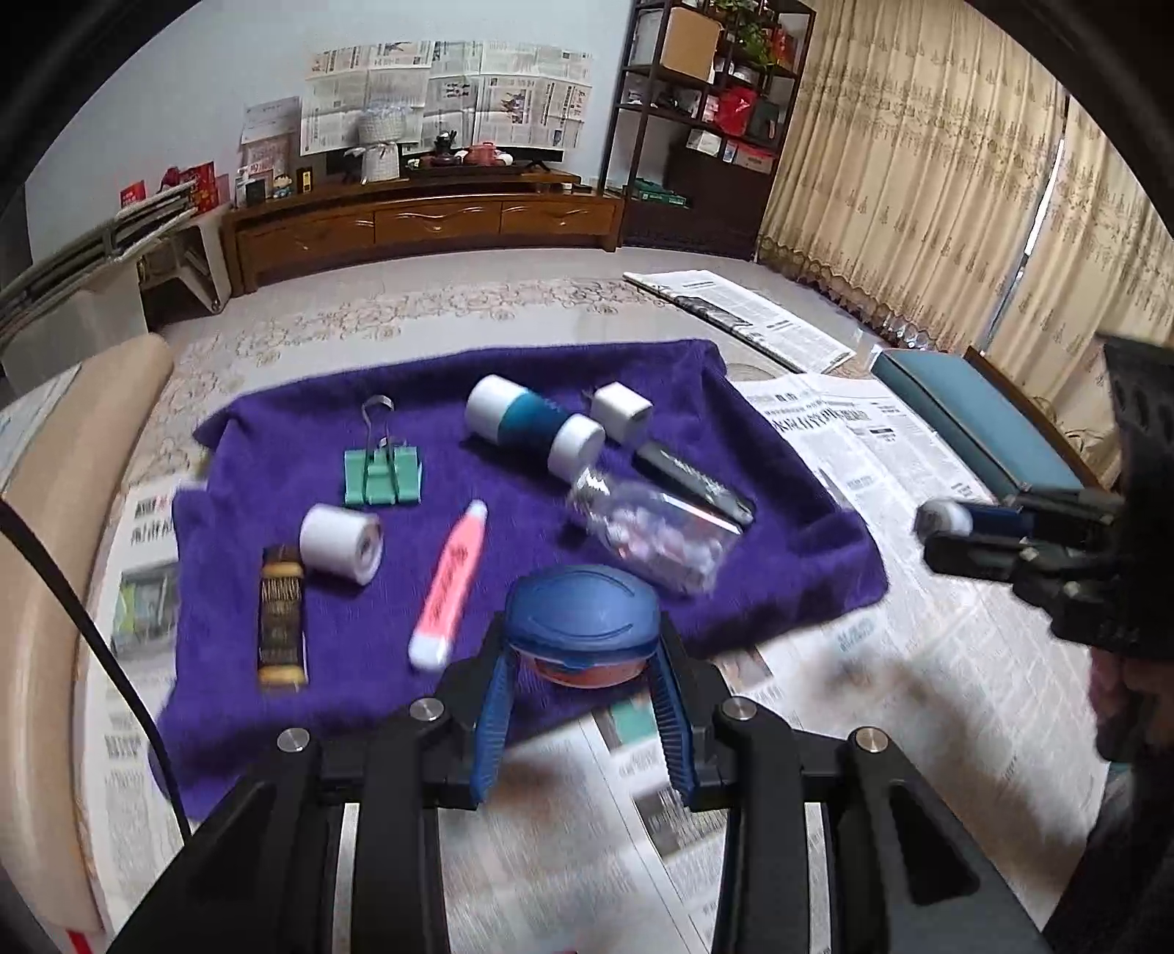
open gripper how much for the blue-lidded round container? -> 3.5 centimetres
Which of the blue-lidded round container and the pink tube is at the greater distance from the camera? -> the pink tube
